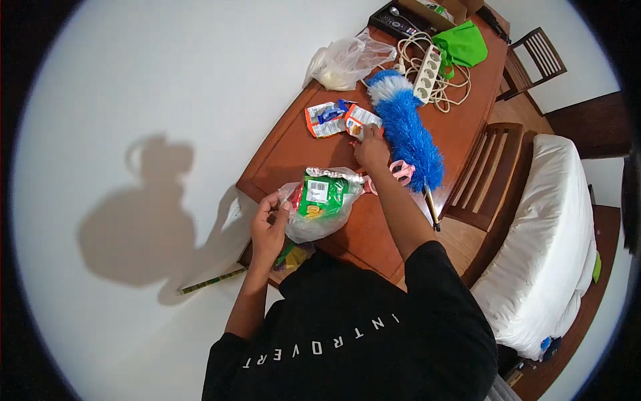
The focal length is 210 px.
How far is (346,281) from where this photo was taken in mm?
562

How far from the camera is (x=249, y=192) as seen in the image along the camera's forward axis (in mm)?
578

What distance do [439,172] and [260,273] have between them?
53.9cm

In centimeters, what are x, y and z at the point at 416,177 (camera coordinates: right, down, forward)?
(26.2, -7.0, 54.2)

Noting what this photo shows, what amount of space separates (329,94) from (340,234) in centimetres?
42.4

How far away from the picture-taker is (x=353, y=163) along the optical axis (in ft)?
1.931

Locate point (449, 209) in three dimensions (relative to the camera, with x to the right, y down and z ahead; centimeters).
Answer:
(40.3, 2.3, 57.2)

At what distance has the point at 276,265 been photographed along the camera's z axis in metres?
1.299

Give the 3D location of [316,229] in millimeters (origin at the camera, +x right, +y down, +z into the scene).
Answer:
(-18, 59, 435)

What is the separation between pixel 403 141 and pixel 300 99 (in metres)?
0.332

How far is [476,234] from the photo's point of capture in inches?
50.74

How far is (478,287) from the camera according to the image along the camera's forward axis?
110.5cm

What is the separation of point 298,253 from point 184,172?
42.68 inches

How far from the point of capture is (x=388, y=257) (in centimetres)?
58.9

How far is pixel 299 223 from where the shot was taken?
1.367 ft

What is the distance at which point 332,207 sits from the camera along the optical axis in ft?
1.453

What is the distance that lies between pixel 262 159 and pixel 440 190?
561 millimetres

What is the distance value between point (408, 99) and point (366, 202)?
1.089ft
